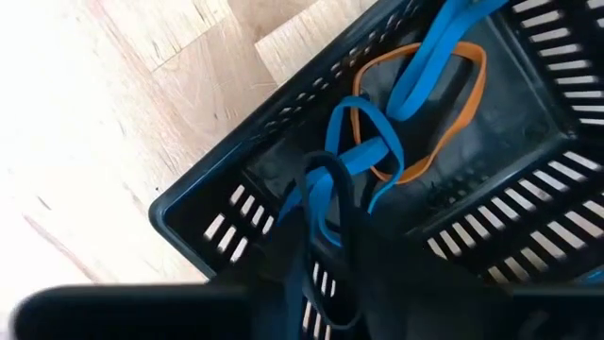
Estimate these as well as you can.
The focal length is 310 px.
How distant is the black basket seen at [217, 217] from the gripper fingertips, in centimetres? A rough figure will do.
5
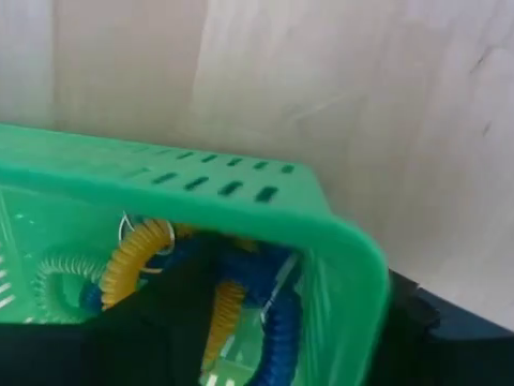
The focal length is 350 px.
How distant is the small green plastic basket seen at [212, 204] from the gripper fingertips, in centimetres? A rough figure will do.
6
